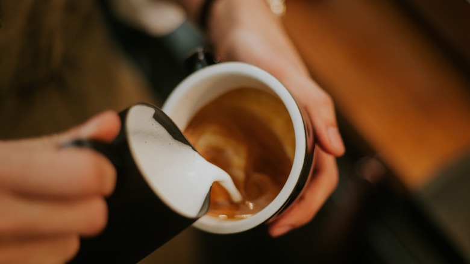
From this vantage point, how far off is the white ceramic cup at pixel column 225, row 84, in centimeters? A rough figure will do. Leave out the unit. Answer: 35
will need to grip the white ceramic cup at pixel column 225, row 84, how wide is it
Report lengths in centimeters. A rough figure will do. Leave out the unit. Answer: 9
